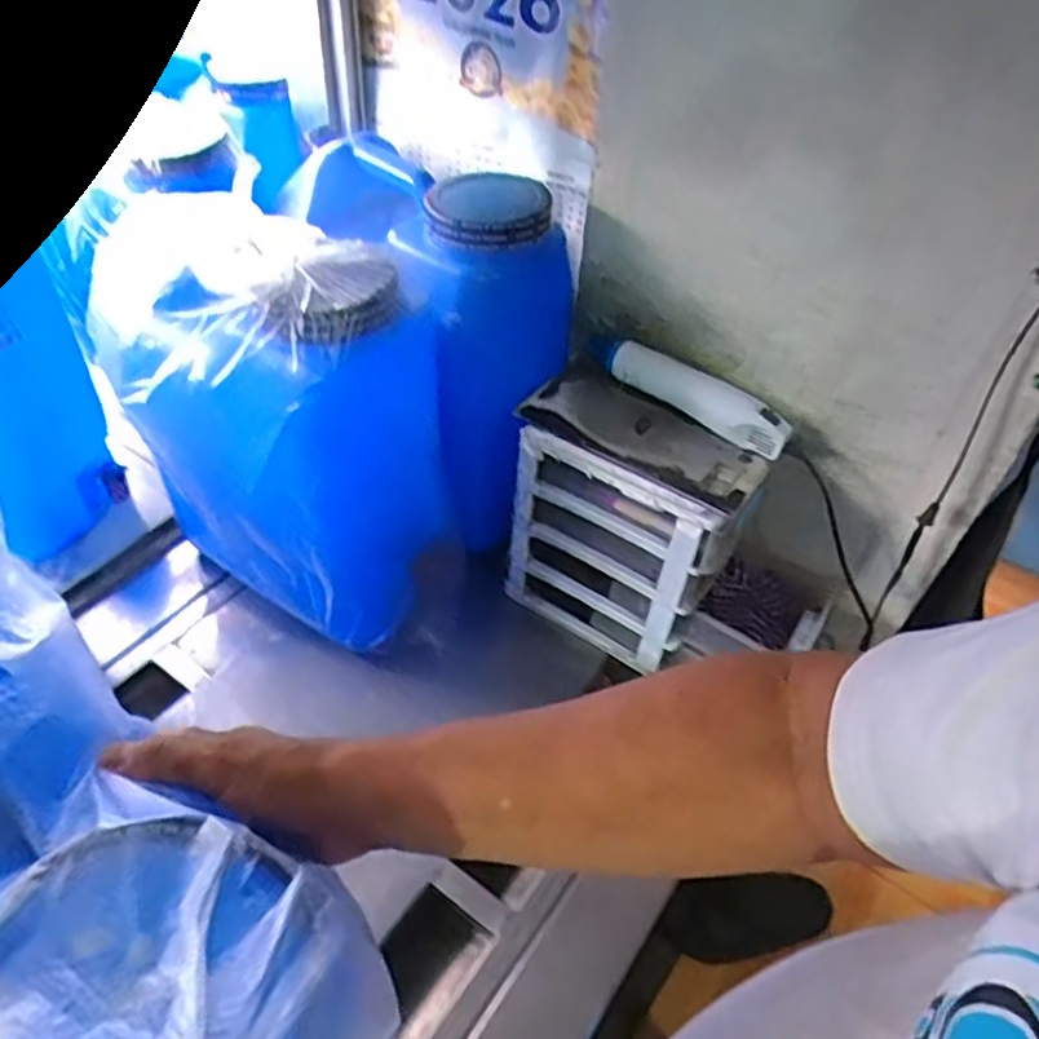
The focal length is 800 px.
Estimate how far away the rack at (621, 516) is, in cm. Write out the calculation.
Edge pixels: (519, 408), (741, 532)
Real size ≈ 27.0 cm
Size in the image = √((741 - 519)² + (532 - 408)²) = 254 px
Distance = focal length · real size / size in the image = 800 · 27.0 / 254 = 85.0 cm
